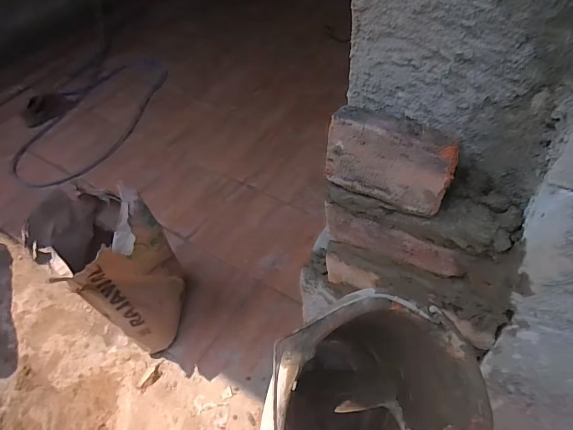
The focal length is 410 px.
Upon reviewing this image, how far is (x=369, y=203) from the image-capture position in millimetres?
505

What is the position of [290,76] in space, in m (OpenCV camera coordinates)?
(0.025, -0.751, 2.211)

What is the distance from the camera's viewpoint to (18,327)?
1.53 metres

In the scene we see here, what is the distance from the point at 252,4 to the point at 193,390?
6.462 feet

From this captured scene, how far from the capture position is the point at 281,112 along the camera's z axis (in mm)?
2095

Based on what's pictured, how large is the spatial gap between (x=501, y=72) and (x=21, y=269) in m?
1.84

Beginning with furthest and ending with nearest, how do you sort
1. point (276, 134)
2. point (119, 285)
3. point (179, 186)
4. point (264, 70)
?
point (264, 70), point (276, 134), point (179, 186), point (119, 285)

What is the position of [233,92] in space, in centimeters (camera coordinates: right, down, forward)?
(-28.6, -65.6, 219.4)

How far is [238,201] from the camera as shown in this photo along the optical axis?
1.77 meters

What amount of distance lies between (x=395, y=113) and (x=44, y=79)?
225.7cm

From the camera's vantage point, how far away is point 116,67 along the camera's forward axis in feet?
7.43

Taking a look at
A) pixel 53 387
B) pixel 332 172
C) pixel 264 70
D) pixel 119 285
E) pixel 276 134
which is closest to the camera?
pixel 332 172

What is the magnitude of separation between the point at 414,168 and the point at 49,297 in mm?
1584

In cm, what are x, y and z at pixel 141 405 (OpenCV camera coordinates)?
(-45.7, 59.7, 129.0)

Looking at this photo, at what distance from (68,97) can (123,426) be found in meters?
1.66

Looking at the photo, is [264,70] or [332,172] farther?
[264,70]

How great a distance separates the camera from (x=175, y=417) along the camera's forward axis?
1237mm

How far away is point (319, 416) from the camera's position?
534mm

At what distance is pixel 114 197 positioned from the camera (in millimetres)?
1191

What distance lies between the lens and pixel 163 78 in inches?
88.68

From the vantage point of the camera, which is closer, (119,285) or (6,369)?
(119,285)

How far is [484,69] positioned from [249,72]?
6.563 feet

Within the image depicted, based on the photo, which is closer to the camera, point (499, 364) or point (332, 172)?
point (332, 172)
